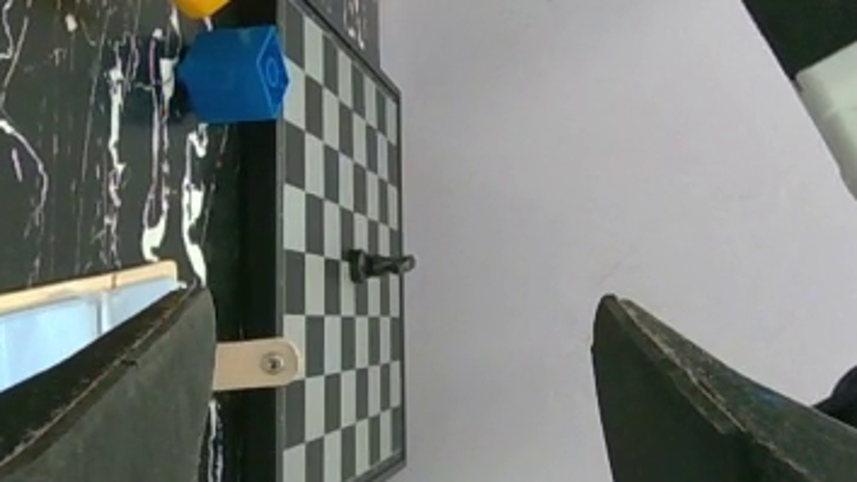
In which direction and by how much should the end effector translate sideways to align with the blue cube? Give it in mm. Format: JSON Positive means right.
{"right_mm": -80}
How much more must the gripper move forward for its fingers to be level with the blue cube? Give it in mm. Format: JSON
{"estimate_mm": 238}
